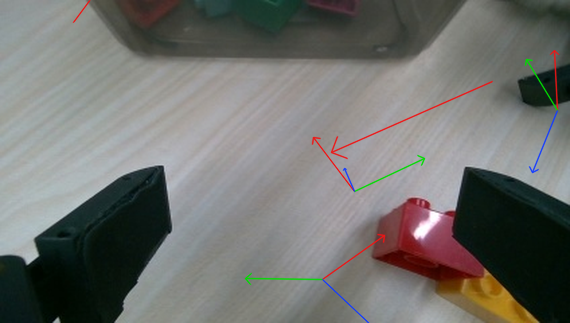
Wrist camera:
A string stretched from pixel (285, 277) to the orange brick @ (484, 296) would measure 0.079 metres.
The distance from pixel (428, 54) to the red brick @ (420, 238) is 0.133 metres.
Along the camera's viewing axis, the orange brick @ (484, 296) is 0.112 metres out.
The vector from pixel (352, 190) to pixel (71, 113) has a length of 0.160 metres.
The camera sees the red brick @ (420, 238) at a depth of 0.109 metres.
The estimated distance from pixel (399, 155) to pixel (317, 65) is 0.074 metres.
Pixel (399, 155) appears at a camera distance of 0.158 metres.
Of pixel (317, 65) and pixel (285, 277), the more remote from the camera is pixel (317, 65).
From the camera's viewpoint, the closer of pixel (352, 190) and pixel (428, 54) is pixel (352, 190).
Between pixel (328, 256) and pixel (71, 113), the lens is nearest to pixel (328, 256).
